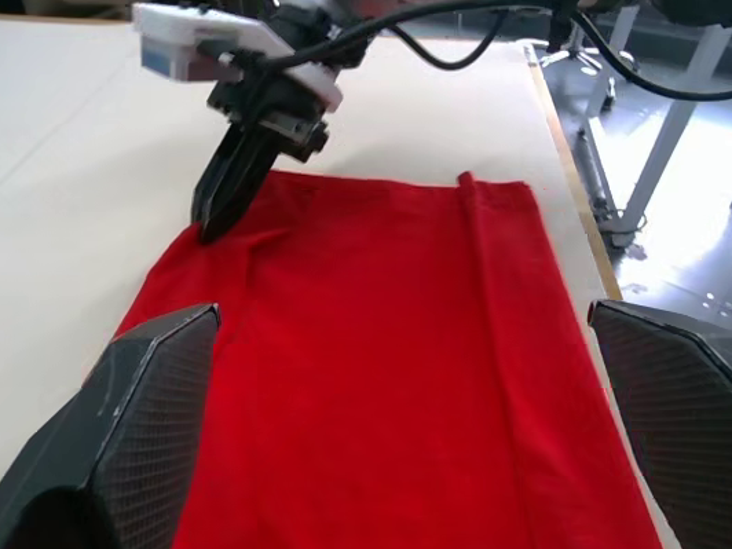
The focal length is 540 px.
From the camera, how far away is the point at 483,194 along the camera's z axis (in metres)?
0.369

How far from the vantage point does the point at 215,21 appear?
24.6 centimetres

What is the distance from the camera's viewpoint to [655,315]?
85mm

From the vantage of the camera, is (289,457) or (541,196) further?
(541,196)

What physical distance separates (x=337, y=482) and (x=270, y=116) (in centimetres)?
19.0

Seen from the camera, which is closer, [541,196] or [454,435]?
[454,435]

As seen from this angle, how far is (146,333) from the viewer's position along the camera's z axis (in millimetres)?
77

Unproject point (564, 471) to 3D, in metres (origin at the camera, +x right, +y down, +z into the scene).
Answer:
(0.081, 0.081, 0.223)

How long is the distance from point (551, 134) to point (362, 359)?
28.0 centimetres

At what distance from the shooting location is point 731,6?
284 mm

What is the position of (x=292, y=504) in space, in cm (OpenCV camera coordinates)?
(-3.0, 9.2, 21.6)

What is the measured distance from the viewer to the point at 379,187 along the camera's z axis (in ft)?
1.237

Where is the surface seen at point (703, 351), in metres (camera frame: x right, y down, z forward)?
(0.045, 0.010, 0.072)

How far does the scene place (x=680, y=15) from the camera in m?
0.295

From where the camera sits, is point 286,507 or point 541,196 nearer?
point 286,507

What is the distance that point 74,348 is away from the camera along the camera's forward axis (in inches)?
10.66

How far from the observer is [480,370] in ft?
0.865

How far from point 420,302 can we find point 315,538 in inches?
5.31

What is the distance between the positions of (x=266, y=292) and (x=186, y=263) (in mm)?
54

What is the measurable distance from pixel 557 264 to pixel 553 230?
0.036 metres

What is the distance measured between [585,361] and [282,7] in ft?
0.806
